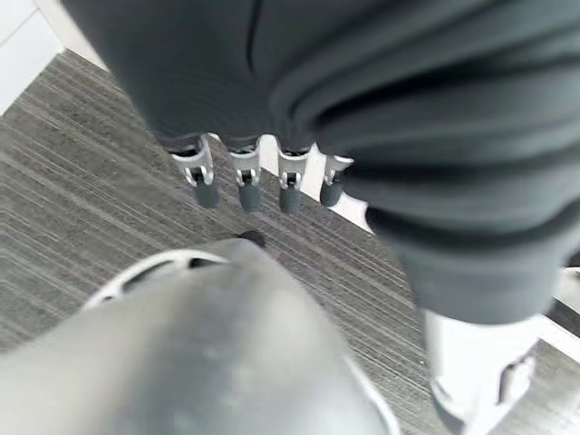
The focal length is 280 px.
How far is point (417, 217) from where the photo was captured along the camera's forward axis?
0.246ft

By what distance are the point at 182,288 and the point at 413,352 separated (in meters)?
0.649

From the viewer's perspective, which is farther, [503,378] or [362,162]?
[503,378]

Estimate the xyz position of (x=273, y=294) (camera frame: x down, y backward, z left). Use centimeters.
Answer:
(3.2, -14.6, 1.2)

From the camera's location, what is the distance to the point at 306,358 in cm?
12.2

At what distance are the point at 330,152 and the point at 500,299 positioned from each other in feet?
0.200

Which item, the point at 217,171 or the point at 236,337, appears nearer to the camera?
the point at 236,337

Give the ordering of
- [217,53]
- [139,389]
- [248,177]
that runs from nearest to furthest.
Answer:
[217,53]
[139,389]
[248,177]

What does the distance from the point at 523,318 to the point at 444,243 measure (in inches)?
1.26

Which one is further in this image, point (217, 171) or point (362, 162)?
point (217, 171)

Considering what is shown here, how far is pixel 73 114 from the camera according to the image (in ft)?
1.897

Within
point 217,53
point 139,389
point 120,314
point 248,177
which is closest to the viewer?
point 217,53

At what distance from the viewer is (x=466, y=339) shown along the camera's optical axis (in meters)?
0.091

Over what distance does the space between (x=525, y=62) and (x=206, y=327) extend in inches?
5.02

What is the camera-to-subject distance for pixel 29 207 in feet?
1.860

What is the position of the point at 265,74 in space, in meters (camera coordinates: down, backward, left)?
(-0.035, -0.063, 0.007)

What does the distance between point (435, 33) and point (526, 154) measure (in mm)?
28

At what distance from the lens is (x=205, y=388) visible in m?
0.100

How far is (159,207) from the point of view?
0.597 m

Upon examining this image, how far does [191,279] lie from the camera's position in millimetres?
148

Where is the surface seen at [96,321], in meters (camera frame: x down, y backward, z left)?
(0.040, -0.128, 0.091)

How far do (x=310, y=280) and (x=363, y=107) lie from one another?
0.582 metres

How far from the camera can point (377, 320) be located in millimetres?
638
